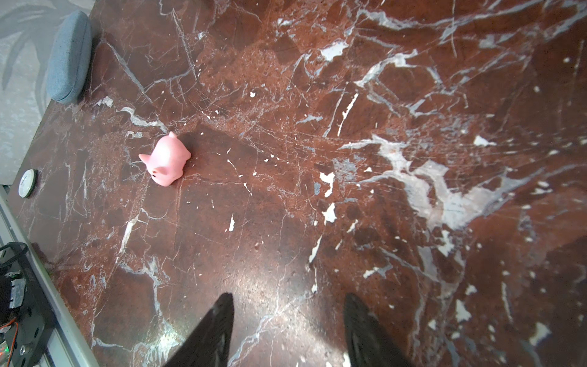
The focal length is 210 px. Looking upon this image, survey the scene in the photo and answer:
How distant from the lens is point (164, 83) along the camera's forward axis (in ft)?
0.852

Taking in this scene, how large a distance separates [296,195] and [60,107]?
0.499m

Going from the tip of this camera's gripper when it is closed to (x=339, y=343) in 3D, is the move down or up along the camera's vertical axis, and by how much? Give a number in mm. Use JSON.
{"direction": "down", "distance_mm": 40}

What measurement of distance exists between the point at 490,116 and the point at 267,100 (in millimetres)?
154

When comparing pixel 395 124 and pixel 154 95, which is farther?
pixel 154 95

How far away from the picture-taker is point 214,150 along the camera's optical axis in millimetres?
201

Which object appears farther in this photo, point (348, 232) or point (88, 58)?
point (88, 58)

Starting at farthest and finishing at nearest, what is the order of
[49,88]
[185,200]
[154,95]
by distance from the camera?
[49,88]
[154,95]
[185,200]

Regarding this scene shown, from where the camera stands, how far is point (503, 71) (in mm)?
120

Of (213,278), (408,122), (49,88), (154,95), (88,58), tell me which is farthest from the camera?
(88,58)

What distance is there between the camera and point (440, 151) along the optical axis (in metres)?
0.125

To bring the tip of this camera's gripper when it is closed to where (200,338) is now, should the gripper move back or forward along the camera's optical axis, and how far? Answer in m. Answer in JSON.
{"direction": "back", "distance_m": 0.027}

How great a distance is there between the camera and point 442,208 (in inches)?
4.68

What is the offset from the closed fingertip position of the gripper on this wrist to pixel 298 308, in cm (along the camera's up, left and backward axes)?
(-2.7, -1.0, -4.6)

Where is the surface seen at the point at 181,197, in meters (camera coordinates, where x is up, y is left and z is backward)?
(-0.012, 0.104, -0.207)

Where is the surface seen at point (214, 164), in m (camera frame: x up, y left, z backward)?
(0.018, 0.068, -0.197)

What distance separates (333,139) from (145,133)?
0.755 ft

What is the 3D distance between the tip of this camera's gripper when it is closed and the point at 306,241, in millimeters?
57

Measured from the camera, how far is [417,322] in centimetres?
11.3

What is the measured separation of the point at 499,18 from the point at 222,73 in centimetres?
21.8

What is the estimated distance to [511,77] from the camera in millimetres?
118

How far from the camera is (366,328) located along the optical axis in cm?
7.0

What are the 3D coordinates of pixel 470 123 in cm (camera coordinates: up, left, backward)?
(3.4, -10.9, -12.2)

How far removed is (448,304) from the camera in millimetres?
110

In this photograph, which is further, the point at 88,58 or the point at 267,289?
the point at 88,58

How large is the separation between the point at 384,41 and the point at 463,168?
101 millimetres

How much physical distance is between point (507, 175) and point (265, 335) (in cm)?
17.2
